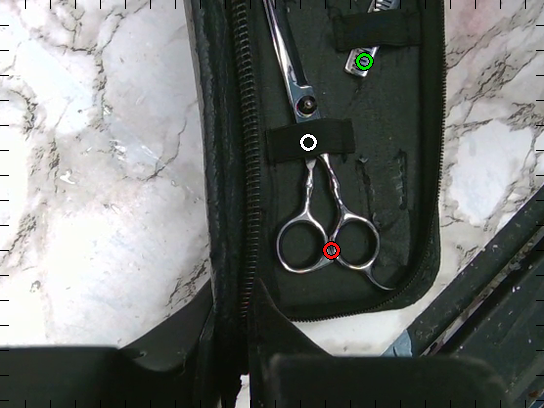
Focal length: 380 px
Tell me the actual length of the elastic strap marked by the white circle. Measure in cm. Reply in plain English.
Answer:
Best guess, 4.3 centimetres.
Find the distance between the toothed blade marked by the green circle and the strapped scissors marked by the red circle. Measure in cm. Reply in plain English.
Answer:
Somewhere around 9.2 centimetres.
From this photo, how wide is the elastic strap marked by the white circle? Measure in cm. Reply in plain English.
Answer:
About 1.7 centimetres, judging by the image.
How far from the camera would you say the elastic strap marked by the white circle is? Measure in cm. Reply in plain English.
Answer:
It's roughly 18.1 centimetres from the lens.
